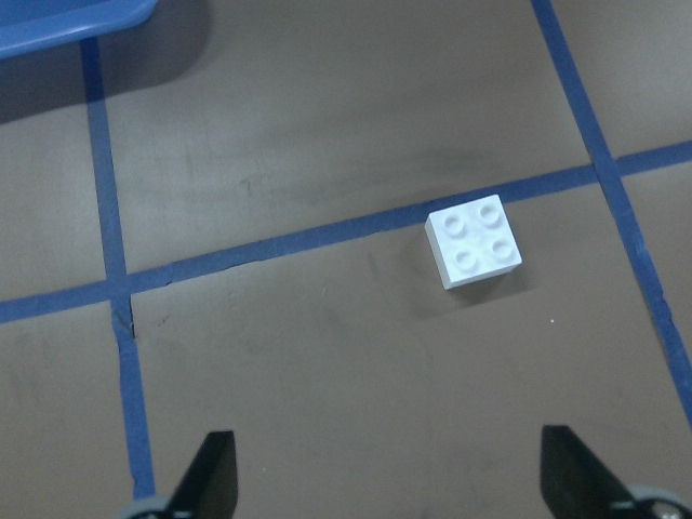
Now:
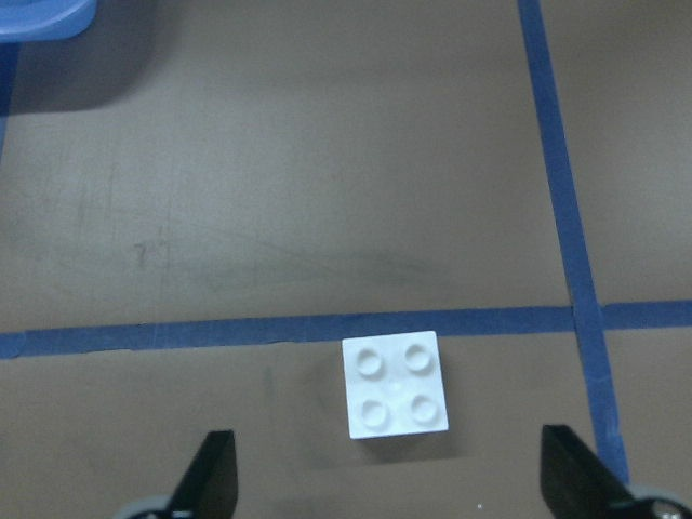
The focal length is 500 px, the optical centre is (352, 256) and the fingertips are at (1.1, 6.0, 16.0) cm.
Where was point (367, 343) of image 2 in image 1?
[450, 212]
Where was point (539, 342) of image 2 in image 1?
[573, 194]
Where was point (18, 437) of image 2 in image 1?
[187, 341]
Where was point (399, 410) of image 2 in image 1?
[483, 255]
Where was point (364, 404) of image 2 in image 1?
[457, 255]
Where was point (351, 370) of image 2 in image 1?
[442, 234]
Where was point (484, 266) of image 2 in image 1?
[520, 146]
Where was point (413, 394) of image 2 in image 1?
[492, 241]
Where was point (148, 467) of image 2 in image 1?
[295, 343]
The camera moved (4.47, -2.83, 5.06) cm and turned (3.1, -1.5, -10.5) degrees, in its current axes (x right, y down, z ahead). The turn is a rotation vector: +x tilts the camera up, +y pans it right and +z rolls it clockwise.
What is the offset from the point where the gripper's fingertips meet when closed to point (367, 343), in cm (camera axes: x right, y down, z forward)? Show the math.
In image 1: (450, 212)
Lens distortion: small
With the camera's turn undone = (450, 212) rotated by (-3.1, 1.5, 10.5) degrees = (467, 259)
Disparity in x = 467 - 367 = 100 px
Pixels from centre = 467 - 352 = 115 px
Depth = (focal length * move right - pixels from centre * move ahead) / disparity = (500 * 4.47 - 115 * 5.06) / 100 = (2235 - 581.9) / 100 = 1653.1 / 100 = 16.5 cm
Right of the camera = (x - centre x) * depth / focal length = (367 - 352) * 16.5 / 500 = 0.5 cm
Down from the camera = (y - centre y) * depth / focal length = (343 - 256) * 16.5 / 500 = 2.9 cm
From the fingertips = (right, down, depth) - fingertips = (0.5, 2.9, 16.5) - (1.1, 6.0, 16.0) = (-0.6, -3.1, 0.5) cm
Between the fingers? no
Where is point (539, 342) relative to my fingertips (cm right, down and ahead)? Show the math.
In image 1: (573, 194)
Lens distortion: small
With the camera's turn undone = (573, 194) rotated by (-3.1, 1.5, 10.5) degrees = (593, 263)
Disparity in y = 263 - 342 = -79 px
Pixels from centre = 263 - 256 = 7 px
Depth = (focal length * move down - pixels from centre * move ahead) / disparity = (500 * (-2.83) - 7 * 5.06) / (-79) = (-1415 - 35.42) / (-79) = -1450.42 / (-79) = 18.4 cm
Right of the camera = (x - centre x) * depth / focal length = (539 - 352) * 18.4 / 500 = 6.9 cm
Down from the camera = (y - centre y) * depth / focal length = (342 - 256) * 18.4 / 500 = 3.2 cm
From the fingertips = (right, down, depth) - fingertips = (6.9, 3.2, 18.4) - (1.1, 6.0, 16.0) = (5.8, -2.8, 2.4) cm
Between the fingers? no
